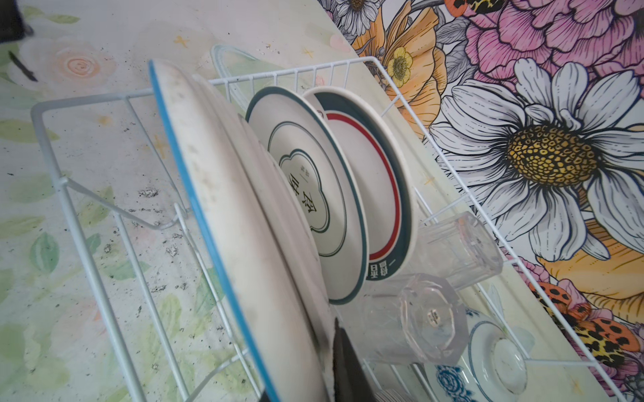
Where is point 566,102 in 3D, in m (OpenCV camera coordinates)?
(0.336, -0.140, 0.303)

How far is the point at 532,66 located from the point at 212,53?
0.471 meters

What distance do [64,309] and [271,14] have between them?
53.1 centimetres

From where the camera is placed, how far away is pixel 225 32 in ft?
1.267

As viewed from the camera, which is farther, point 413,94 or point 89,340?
point 413,94

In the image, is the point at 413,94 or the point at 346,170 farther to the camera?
the point at 413,94

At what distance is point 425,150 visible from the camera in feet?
1.479

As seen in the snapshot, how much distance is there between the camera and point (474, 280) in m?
0.231

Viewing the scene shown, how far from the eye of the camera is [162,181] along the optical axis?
263 millimetres

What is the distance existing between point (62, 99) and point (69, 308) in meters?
0.221

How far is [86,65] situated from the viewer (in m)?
0.283

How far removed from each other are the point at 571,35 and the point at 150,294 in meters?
0.558

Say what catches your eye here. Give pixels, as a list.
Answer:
- tumblers (414, 320)

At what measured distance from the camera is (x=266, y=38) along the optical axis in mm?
415

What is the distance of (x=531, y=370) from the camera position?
34.1 cm

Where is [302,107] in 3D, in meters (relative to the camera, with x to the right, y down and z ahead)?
(-0.009, -0.072, 0.164)

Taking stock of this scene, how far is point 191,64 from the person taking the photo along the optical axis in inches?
13.26

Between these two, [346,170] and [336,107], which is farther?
[336,107]
